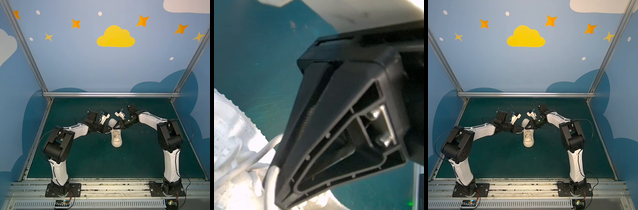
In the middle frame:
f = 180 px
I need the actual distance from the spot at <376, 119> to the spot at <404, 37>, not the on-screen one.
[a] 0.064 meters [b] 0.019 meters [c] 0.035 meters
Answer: c
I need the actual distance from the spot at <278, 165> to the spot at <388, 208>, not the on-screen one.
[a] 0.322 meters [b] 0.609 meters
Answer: a
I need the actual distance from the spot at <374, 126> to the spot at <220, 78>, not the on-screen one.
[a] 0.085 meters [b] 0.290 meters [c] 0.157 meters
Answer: c
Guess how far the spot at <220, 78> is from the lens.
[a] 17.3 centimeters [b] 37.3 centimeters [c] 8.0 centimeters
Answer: a
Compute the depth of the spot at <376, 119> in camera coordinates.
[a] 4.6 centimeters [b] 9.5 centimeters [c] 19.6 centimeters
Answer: b
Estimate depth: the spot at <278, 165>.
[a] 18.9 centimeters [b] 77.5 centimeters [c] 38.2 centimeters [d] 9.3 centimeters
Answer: d
